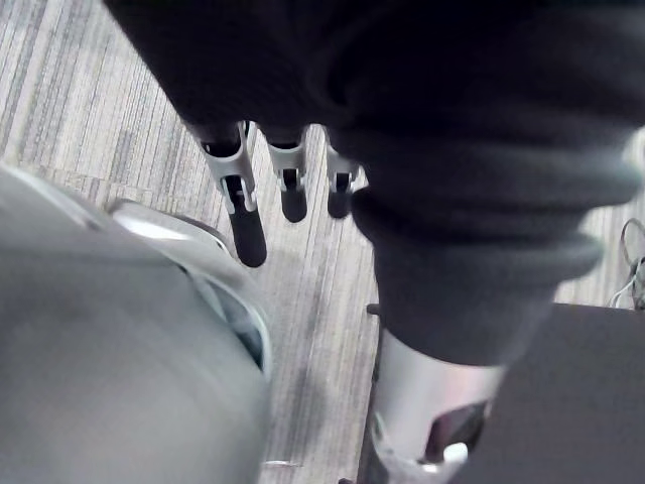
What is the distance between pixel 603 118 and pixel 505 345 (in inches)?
1.80

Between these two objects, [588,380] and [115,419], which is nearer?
[115,419]

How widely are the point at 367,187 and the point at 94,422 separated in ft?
0.43

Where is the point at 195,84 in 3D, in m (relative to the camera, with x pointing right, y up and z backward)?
(-0.037, 0.046, -0.084)

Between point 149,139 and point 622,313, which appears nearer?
point 622,313

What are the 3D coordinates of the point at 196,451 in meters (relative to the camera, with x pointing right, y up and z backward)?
(-0.063, -0.092, -0.142)

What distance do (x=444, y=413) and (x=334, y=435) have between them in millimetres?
650

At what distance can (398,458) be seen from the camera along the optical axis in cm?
10.3

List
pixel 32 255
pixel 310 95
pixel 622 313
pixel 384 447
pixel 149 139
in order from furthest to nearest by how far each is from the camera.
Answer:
pixel 149 139
pixel 622 313
pixel 32 255
pixel 384 447
pixel 310 95

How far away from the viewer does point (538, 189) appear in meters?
0.05

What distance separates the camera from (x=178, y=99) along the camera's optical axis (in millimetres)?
92

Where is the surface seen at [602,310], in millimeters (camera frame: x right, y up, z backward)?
(254, -54, -285)

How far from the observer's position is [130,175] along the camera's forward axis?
1.595ft

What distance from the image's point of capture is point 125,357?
13.2 cm

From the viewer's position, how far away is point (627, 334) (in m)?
0.27

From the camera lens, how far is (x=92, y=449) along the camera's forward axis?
0.11 metres

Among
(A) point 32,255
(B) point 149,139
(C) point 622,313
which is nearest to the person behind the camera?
(A) point 32,255

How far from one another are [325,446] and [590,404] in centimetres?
50.8

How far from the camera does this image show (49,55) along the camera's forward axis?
17.41 inches

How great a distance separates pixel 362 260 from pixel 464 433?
1.810 feet

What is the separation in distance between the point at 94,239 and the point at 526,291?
0.19m

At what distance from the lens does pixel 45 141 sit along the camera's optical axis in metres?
0.45

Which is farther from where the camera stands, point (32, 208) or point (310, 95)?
point (32, 208)
